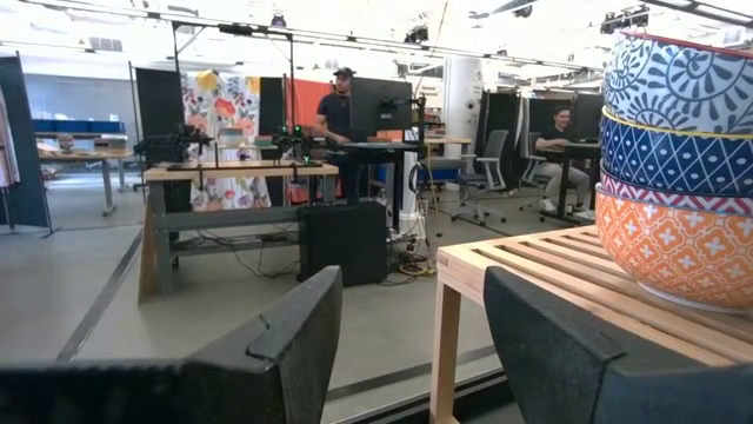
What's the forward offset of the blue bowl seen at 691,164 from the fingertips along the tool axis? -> 3.1 in in the pointing direction.
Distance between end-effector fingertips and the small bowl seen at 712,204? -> I'd put it at 6.6 in.
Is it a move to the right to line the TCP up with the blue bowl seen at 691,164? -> Yes
